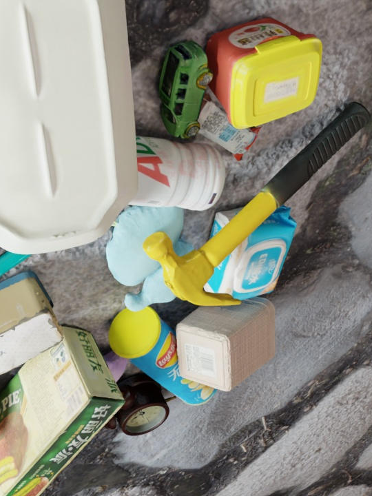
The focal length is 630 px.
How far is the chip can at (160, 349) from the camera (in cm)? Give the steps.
Edges: (117, 313), (206, 402)
Real size parallel to the image plane ≈ 17.0 cm
Size in pixels = √((206 - 117)² + (402 - 313)²) = 126 px
Distance = focal length · real size / size in pixels = 630 · 17.0 / 126 = 85.0 cm
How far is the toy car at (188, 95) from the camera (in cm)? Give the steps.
Edges: (194, 41), (171, 135)
Real size parallel to the image plane ≈ 9.0 cm
Size in pixels = √((194 - 171)² + (135 - 41)²) = 97 px
Distance = focal length · real size / size in pixels = 630 · 9.0 / 97 = 58.5 cm
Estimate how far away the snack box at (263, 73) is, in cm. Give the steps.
Edges: (205, 53), (322, 53)
Real size parallel to the image plane ≈ 10.8 cm
Size in pixels = 322 - 205 = 117 px
Distance = focal length · real size / size in pixels = 630 · 10.8 / 117 = 58.2 cm
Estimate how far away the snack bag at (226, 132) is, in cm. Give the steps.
Edges: (202, 103), (253, 142)
Real size parallel to the image plane ≈ 6.7 cm
Size in pixels = √((253 - 202)² + (142 - 103)²) = 64 px
Distance = focal length · real size / size in pixels = 630 · 6.7 / 64 = 66.0 cm
